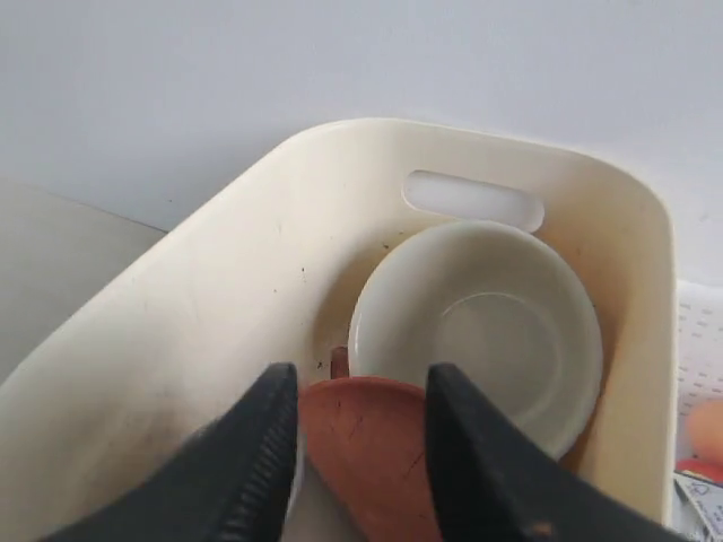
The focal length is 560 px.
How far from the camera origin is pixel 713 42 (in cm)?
21.2

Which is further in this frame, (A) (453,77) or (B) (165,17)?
(B) (165,17)

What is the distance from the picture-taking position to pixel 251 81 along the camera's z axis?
0.325 metres

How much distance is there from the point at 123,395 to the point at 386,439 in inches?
4.31

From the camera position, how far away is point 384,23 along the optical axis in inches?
10.51

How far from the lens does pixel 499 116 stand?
0.882ft

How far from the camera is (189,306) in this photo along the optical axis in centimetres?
23.2

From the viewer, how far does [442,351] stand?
31.3 cm

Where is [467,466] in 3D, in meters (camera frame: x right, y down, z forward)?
(0.015, 0.031, 0.078)

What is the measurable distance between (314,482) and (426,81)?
0.679 ft

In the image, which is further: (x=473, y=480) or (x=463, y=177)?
(x=463, y=177)

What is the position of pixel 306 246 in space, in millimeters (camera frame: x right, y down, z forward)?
(-29, -1, 311)

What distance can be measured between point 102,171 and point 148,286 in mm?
283

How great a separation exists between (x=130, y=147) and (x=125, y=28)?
0.094 meters

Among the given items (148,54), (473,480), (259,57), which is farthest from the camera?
(148,54)

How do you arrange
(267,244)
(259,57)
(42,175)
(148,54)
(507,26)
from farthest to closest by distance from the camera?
(42,175), (148,54), (259,57), (267,244), (507,26)

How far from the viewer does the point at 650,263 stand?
21.6 centimetres

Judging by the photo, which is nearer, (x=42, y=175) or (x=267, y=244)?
(x=267, y=244)

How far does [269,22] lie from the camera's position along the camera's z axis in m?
0.296

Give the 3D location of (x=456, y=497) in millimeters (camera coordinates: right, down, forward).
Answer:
(13, 33, 74)

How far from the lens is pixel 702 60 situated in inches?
8.56

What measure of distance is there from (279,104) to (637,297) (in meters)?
0.214

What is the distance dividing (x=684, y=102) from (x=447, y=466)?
0.693ft
